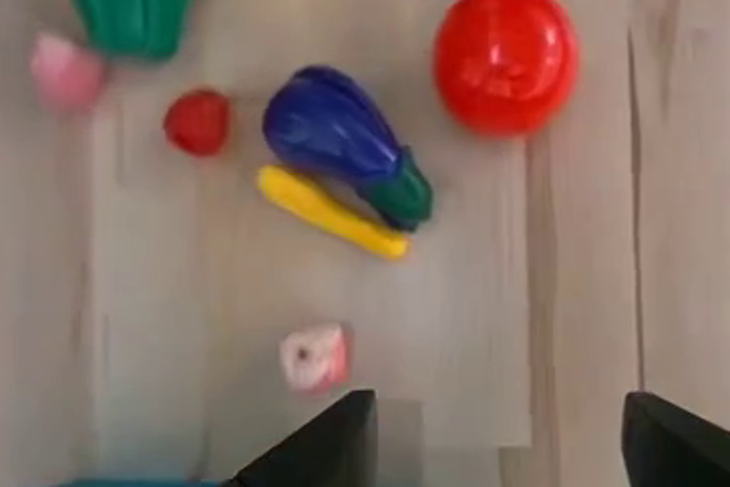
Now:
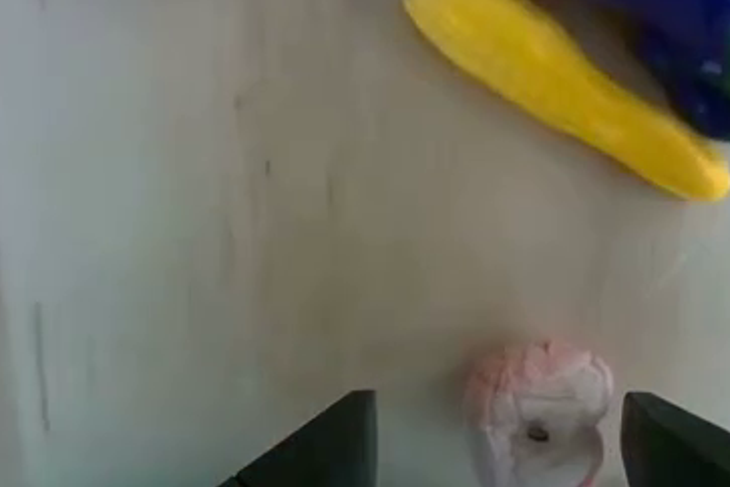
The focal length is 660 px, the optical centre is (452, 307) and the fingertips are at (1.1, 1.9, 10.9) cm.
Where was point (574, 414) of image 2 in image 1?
[319, 346]
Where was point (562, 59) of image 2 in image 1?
[319, 201]
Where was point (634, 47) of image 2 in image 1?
[360, 194]
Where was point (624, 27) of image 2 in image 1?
[352, 186]
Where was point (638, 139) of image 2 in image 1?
[356, 232]
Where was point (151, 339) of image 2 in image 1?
[155, 328]
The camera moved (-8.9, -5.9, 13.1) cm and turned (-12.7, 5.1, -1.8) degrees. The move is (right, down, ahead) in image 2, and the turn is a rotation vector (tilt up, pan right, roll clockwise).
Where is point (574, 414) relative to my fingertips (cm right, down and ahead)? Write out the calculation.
Same point in image 1: (319, 346)
Lens distortion: small
Corrected for the turn = (319, 346) rotated by (12.7, -5.1, 1.8) degrees = (255, 193)
Disparity in x = 255 - 574 = -319 px
Pixels from centre = 255 - 452 = -197 px
Depth = (focal length * move right - pixels from centre * move ahead) / disparity = (660 * (-8.9) - (-197) * 13.1) / (-319) = (-5874 - (-2580.7)) / (-319) = -3293.3 / (-319) = 10.3 cm
Right of the camera = (x - centre x) * depth / focal length = (574 - 452) * 10.3 / 660 = 1.9 cm
Down from the camera = (y - centre y) * depth / focal length = (414 - 307) * 10.3 / 660 = 1.7 cm
Offset = (right, down, depth) - fingertips = (1.9, 1.7, 10.3) - (1.1, 1.9, 10.9) = (0.8, -0.2, -0.6) cm
Is that point where the fingertips would close? yes
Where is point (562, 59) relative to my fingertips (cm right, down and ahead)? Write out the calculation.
Same point in image 1: (319, 201)
Lens distortion: small
Corrected for the turn = (319, 201) rotated by (12.7, -5.1, 1.8) degrees = (252, 33)
Disparity in x = 252 - 562 = -310 px
Pixels from centre = 252 - 452 = -200 px
Depth = (focal length * move right - pixels from centre * move ahead) / disparity = (660 * (-8.9) - (-200) * 13.1) / (-310) = (-5874 - (-2620)) / (-310) = -3254 / (-310) = 10.5 cm
Right of the camera = (x - centre x) * depth / focal length = (562 - 452) * 10.5 / 660 = 1.8 cm
Down from the camera = (y - centre y) * depth / focal length = (59 - 307) * 10.5 / 660 = -3.9 cm
Offset = (right, down, depth) - fingertips = (1.8, -3.9, 10.5) - (1.1, 1.9, 10.9) = (0.7, -5.8, -0.4) cm
Is that point where the fingertips would close? no
